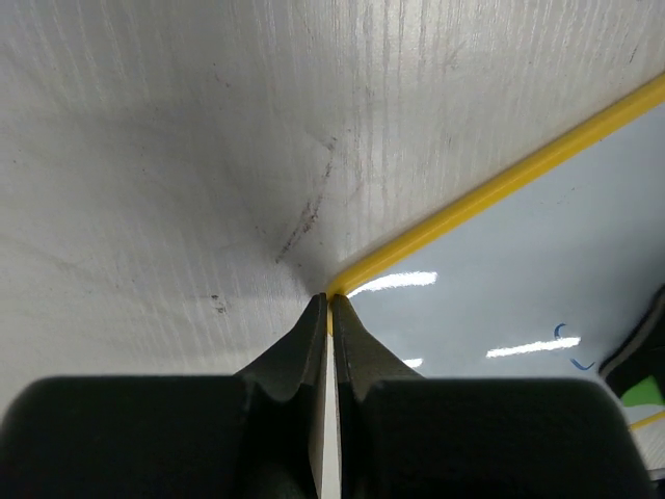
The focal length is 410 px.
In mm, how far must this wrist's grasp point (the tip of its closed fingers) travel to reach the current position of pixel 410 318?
37

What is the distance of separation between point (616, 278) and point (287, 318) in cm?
13.6

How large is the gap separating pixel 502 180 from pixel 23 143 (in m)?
0.142

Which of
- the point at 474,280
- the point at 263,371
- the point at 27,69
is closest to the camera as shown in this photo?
the point at 263,371

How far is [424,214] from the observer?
0.138 metres

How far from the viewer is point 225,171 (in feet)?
0.396

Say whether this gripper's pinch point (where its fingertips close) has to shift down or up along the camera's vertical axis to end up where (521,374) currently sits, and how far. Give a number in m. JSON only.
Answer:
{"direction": "down", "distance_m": 0.042}

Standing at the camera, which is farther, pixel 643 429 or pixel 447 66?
pixel 643 429

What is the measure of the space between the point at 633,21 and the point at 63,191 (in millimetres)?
168

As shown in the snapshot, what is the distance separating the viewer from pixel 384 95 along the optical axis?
0.114 meters

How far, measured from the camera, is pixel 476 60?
0.366 feet

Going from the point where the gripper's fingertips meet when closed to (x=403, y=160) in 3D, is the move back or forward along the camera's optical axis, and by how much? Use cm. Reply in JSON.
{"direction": "back", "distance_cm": 2.4}

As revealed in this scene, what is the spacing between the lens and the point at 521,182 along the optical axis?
0.443 ft

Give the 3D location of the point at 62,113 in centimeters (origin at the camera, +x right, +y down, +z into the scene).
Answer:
(-7.2, -3.8, 10.6)

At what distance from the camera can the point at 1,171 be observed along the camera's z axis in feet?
0.370

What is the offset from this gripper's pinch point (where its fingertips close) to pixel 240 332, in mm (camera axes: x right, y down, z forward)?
(-35, 13, 10)

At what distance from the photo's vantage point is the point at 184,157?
117 mm

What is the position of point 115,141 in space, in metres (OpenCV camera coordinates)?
(-0.061, -0.032, 0.112)

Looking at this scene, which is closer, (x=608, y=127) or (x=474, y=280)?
(x=608, y=127)

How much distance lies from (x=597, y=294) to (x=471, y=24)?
12.7cm

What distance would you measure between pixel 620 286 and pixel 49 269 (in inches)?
8.59

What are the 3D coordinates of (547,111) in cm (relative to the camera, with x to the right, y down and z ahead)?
(6.4, -4.4, 12.3)

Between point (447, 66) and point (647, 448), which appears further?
point (647, 448)

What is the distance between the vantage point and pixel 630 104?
12.4 centimetres

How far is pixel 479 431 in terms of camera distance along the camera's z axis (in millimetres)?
30

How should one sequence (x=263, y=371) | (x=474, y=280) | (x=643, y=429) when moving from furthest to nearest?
(x=643, y=429)
(x=474, y=280)
(x=263, y=371)

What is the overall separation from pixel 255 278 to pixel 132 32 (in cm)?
8.1
